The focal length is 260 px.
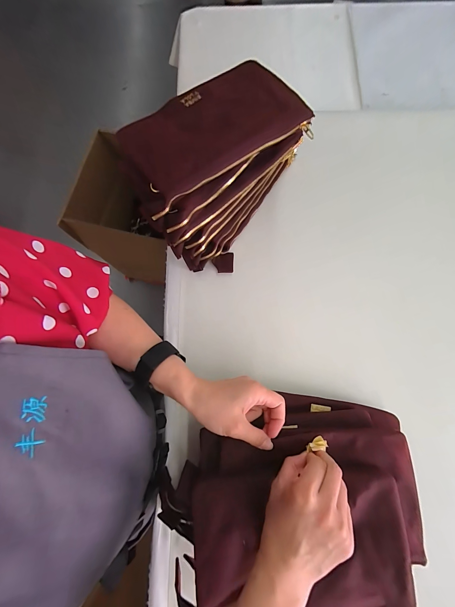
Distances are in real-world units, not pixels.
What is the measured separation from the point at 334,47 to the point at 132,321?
2.185 feet

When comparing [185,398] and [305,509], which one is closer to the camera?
[305,509]

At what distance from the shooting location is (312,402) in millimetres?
358

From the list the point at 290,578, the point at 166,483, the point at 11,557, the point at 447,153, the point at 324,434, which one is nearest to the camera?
the point at 11,557

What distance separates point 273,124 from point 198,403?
0.354 m

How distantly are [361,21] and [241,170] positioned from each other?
0.497 m

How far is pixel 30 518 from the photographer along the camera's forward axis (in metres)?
0.170

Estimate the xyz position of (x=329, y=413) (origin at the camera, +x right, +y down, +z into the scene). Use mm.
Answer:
(140, 151, 343)

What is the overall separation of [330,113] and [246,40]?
0.322 meters

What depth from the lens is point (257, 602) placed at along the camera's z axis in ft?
0.687

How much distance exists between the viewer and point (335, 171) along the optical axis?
0.584m

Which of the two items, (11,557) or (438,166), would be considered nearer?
(11,557)

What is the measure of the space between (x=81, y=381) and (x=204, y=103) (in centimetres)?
37.5

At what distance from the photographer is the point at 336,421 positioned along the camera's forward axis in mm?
335

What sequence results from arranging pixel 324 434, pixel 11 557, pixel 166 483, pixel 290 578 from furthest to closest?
pixel 166 483, pixel 324 434, pixel 290 578, pixel 11 557

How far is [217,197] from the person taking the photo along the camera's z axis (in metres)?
0.354

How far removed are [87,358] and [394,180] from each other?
713mm

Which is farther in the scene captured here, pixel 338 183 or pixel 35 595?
pixel 338 183

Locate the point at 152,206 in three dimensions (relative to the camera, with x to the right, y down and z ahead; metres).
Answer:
(-0.093, -0.121, 0.331)

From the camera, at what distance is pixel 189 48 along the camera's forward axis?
2.002 ft

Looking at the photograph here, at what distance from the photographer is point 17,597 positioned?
0.162 m

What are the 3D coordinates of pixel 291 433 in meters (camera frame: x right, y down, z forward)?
(0.081, 0.164, 0.317)

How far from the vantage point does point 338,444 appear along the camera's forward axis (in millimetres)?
310
